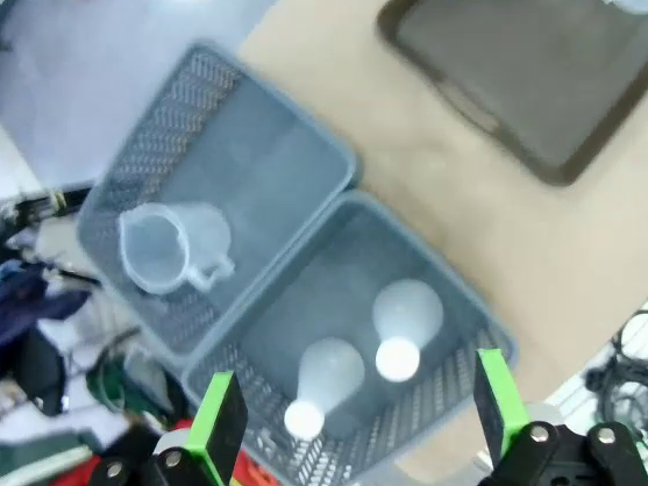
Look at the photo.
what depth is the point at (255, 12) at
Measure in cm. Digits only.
140.5

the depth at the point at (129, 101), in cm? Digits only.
159.6

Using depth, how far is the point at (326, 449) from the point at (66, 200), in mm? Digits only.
919

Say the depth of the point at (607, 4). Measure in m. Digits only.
0.371

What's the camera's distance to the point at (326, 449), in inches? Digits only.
20.4

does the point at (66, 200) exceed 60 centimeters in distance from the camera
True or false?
true

